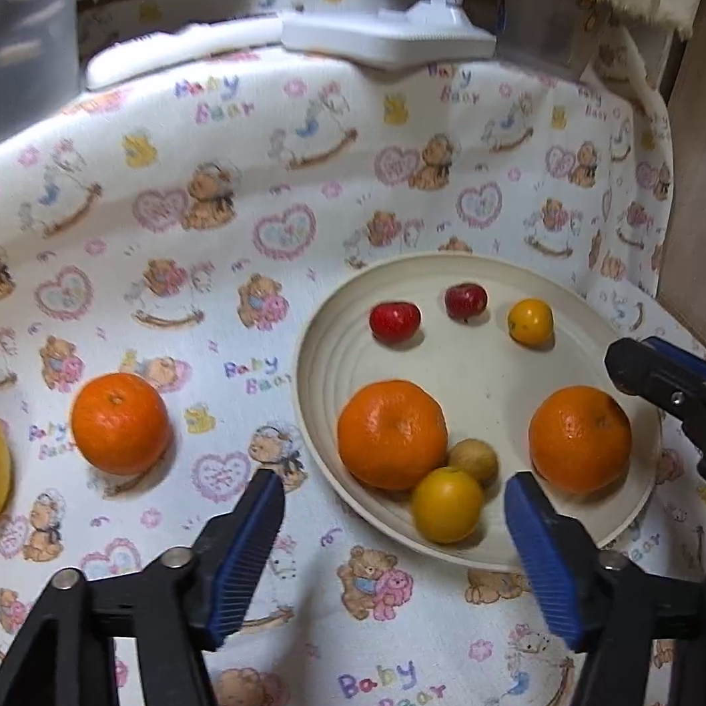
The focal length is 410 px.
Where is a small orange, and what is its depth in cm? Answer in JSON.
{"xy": [391, 426], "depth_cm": 16.0}
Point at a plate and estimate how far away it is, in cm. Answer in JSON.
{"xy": [487, 384], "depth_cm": 22.2}
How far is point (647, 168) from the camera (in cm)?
28.6
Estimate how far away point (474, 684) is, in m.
0.13
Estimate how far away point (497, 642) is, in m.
0.14
